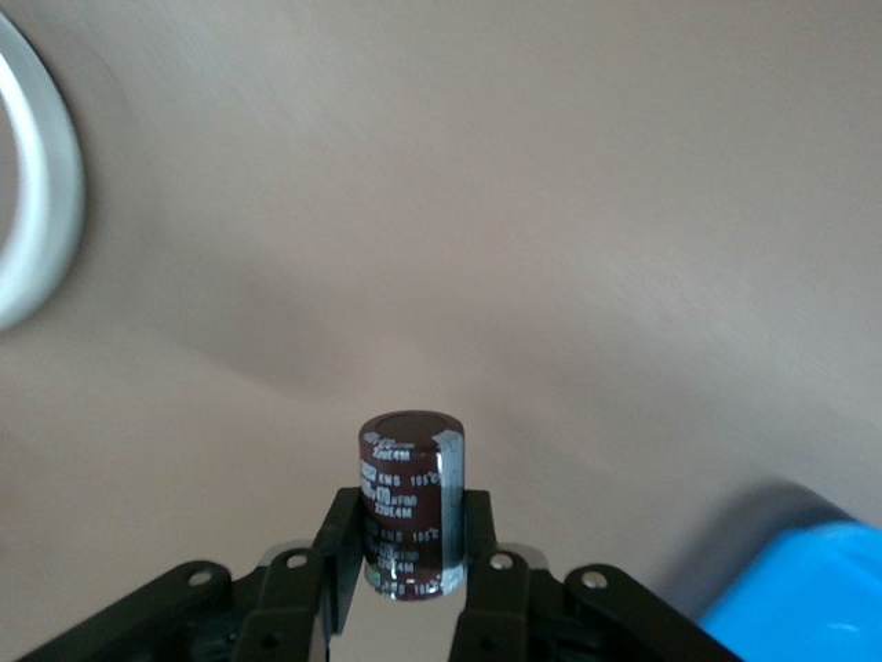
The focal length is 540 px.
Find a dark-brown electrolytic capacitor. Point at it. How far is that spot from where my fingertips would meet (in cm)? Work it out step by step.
Where the fingertips would meet: pixel (411, 538), depth ≈ 16.4 cm
Dark-brown electrolytic capacitor: pixel (409, 476), depth ≈ 14.2 cm
Ahead = object depth − fingertip depth = 14.2 − 16.4 = -2.2 cm
Right of the fingertips ≈ 0.1 cm
Down from the fingertips ≈ -2.5 cm
Total distance = √(ahead² + right² + down²) = √((-2.2)² + 0.1² + (-2.5)²) = 3.3 cm
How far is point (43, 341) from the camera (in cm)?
25.1
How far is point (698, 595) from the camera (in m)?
0.29
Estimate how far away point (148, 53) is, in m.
0.22
